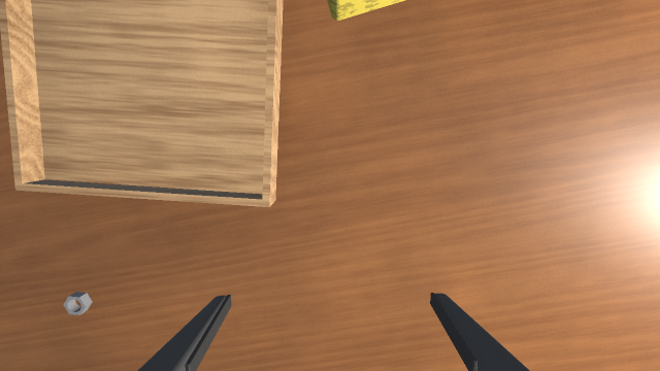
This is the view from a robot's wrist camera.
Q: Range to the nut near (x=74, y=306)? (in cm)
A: It's 16.8 cm away.
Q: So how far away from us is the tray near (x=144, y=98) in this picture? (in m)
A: Roughly 0.150 m.
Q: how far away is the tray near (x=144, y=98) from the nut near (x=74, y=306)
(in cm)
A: They're about 11.2 cm apart.
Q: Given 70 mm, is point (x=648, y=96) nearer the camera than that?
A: no
